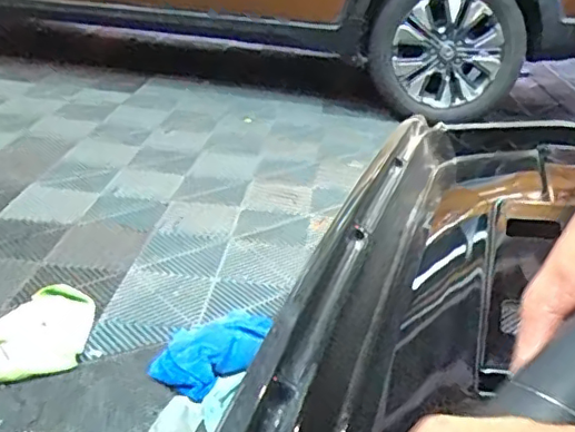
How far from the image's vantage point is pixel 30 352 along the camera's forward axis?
1.11m

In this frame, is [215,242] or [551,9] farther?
[551,9]

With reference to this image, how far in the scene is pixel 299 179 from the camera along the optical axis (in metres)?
1.92

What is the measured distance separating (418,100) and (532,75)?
0.48 meters

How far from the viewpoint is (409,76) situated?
2.36 meters

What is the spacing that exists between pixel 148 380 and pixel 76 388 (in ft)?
0.38

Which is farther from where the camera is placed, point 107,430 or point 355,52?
point 355,52

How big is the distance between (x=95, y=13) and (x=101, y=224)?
1.22 m

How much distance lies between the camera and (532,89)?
2.46 meters

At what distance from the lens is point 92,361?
3.653 feet

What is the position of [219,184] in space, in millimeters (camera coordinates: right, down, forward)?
(-190, -86, 1827)

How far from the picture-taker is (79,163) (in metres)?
1.82

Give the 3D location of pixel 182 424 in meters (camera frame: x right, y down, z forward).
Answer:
(-0.166, 0.334, 0.990)

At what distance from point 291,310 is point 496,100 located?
6.918ft

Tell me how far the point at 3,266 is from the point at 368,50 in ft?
4.88

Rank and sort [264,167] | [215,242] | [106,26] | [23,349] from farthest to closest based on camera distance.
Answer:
[106,26] → [264,167] → [215,242] → [23,349]

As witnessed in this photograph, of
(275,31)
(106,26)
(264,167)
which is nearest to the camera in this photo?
(264,167)

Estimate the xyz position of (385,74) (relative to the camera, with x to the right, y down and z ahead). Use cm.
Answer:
(36.9, -52.2, 236.6)

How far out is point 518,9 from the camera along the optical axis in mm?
2287

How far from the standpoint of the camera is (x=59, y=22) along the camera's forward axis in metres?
2.46

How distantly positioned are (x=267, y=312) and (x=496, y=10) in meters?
1.60

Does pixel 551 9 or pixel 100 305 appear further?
pixel 551 9

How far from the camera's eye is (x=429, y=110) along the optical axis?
2.40 metres
